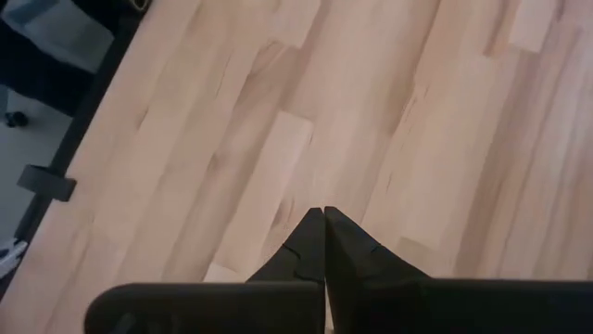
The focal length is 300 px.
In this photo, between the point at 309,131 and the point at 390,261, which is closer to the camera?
the point at 390,261

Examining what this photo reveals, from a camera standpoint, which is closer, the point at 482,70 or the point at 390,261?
the point at 390,261

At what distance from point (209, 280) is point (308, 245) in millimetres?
290

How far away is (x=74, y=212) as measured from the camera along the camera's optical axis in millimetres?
335

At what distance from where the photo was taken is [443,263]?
0.332 metres

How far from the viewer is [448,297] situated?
35mm

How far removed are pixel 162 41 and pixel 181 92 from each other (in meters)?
0.070

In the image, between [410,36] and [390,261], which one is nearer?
[390,261]

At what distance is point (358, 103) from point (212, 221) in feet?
0.709

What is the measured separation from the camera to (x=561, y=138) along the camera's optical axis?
13.83 inches

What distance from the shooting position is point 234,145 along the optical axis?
1.137ft

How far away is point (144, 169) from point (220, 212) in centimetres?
10.3

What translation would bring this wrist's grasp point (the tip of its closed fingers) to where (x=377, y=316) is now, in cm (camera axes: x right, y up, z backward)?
(0.5, -0.9, 5.4)

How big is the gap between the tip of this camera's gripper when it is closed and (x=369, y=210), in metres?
0.243

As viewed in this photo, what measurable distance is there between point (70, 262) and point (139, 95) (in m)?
0.202

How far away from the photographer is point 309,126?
35.0 cm

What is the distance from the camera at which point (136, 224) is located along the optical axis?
0.334 metres

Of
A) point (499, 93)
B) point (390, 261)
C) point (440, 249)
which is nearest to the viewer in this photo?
point (390, 261)

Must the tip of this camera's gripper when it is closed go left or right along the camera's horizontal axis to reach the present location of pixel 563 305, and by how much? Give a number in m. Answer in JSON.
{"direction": "right", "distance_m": 0.021}

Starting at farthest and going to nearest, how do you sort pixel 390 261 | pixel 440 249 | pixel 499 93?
pixel 499 93 → pixel 440 249 → pixel 390 261

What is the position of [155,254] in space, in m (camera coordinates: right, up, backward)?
(-0.153, -0.095, -0.330)

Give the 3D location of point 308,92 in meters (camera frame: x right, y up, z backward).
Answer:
(0.017, 0.090, -0.356)

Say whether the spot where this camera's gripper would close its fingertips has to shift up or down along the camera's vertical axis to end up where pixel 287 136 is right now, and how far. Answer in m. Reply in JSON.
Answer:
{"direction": "up", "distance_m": 0.055}

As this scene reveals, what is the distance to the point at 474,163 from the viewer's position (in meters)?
0.347

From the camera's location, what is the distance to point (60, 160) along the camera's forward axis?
343 millimetres

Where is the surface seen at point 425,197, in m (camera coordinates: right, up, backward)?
(0.151, -0.033, -0.341)

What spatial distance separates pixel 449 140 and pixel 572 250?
0.182 meters
